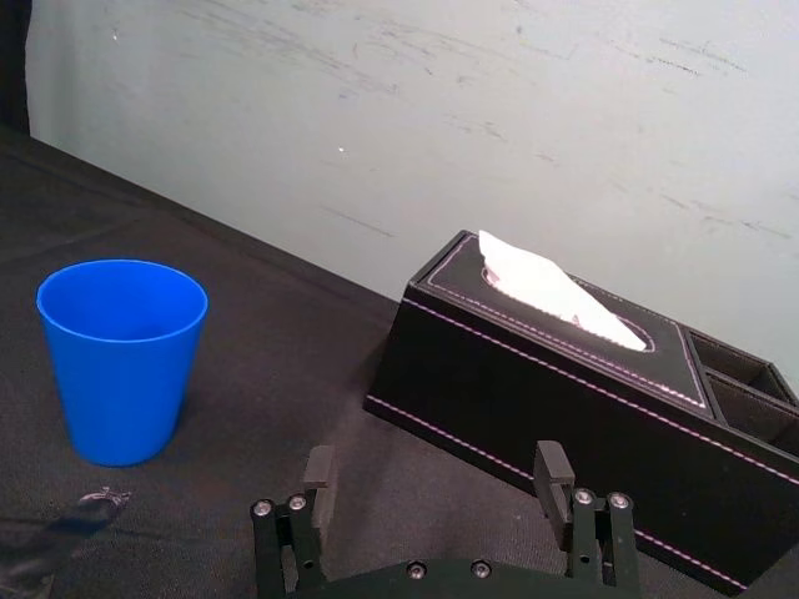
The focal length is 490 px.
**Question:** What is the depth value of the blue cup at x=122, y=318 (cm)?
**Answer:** Close to 24.1 cm.

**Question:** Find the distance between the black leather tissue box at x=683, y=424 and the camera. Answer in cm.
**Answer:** About 24.5 cm from the camera.

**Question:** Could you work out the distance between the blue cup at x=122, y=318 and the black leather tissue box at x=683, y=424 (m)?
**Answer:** Somewhere around 0.285 m.

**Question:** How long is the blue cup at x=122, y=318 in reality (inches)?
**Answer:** 3.7 in.

